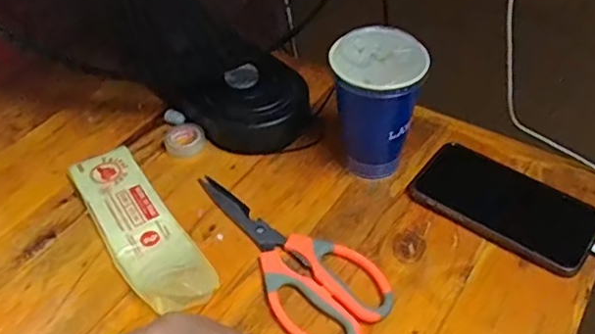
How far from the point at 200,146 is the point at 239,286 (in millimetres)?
163

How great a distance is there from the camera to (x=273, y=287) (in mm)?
456

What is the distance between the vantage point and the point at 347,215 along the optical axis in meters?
0.510

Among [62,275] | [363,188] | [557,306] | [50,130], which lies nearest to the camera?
[557,306]

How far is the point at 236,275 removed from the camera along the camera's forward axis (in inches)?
18.41

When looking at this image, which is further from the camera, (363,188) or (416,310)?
(363,188)

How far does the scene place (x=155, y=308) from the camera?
44.3 cm

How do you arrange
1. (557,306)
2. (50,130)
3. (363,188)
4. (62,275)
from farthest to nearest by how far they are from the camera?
1. (50,130)
2. (363,188)
3. (62,275)
4. (557,306)

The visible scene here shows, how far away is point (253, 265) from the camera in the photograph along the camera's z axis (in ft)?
1.549

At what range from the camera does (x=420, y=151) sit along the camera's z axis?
0.573 meters

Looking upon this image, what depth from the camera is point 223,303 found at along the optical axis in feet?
1.491

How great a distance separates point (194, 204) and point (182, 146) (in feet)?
0.226

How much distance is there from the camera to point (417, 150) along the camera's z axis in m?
0.575

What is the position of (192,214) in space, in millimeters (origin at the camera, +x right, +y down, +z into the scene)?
(-88, 40, 516)

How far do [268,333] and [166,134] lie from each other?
23.7 cm

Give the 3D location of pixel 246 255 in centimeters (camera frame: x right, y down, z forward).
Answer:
(-4.0, 7.0, 48.0)

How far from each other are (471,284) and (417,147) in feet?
0.546

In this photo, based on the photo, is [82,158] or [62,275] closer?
[62,275]

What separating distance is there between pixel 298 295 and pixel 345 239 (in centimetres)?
6.4

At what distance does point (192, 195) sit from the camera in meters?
0.532

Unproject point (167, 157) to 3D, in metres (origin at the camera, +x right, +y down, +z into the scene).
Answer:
(-0.120, -0.009, 0.566)

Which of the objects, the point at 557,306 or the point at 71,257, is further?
the point at 71,257

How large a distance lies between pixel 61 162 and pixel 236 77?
0.580 ft
